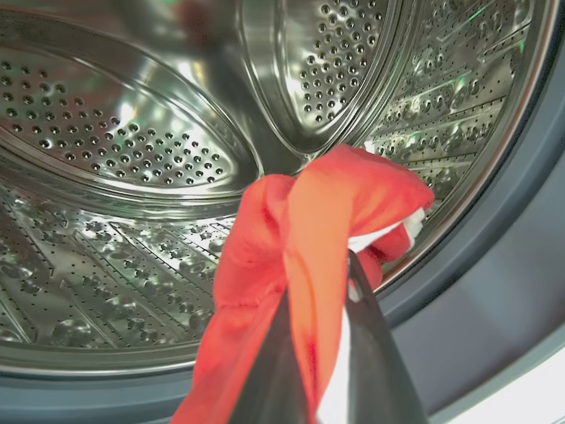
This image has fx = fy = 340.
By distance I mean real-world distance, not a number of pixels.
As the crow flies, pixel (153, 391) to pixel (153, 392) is 0.1 cm.
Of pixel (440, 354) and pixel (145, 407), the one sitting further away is pixel (145, 407).
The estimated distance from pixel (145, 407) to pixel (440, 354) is 15.5 cm.
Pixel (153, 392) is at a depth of 19.9 cm.
